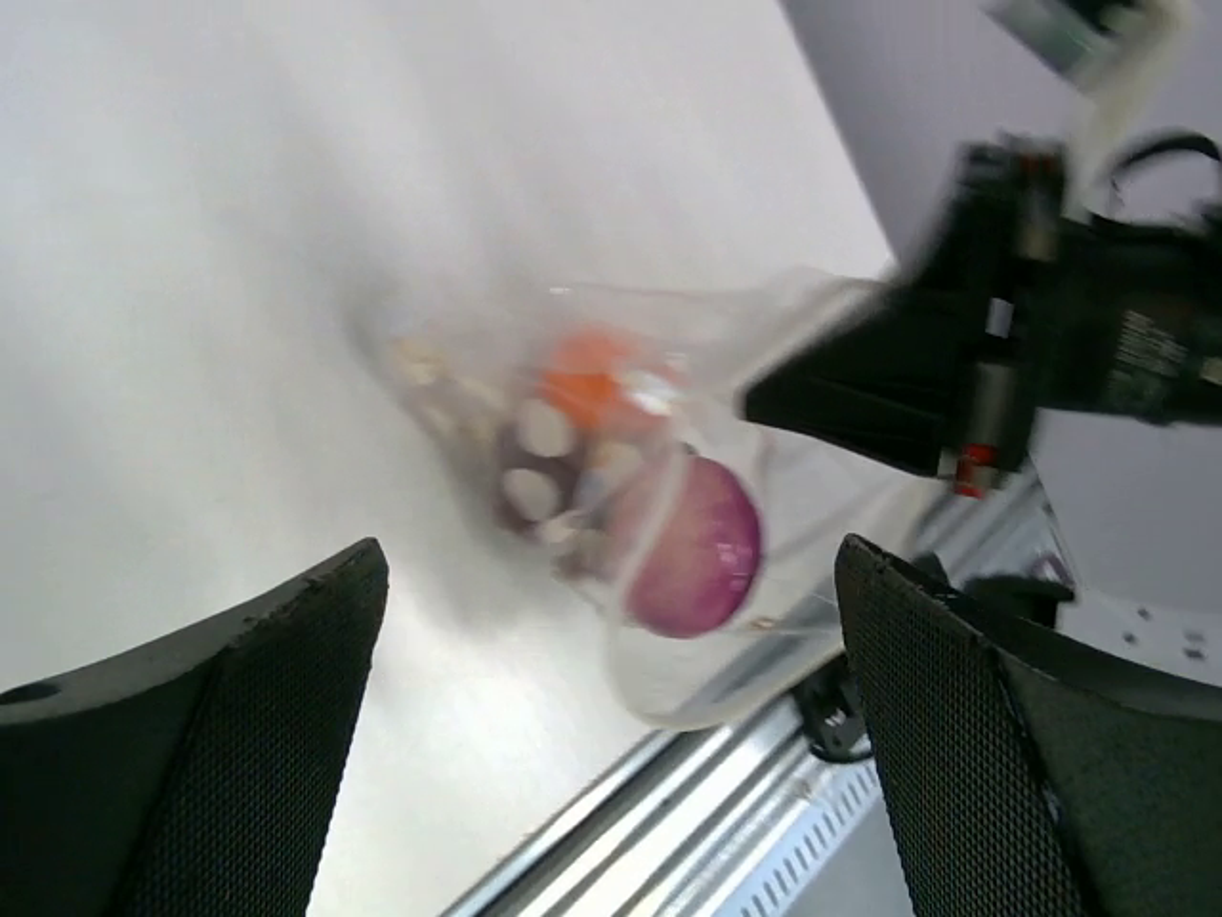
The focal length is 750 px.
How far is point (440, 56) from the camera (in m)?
0.47
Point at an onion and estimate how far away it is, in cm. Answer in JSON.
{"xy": [694, 549], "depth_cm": 29.8}
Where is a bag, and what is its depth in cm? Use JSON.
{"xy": [760, 358], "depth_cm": 27.6}
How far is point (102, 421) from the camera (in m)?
0.34
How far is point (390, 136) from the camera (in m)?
0.44
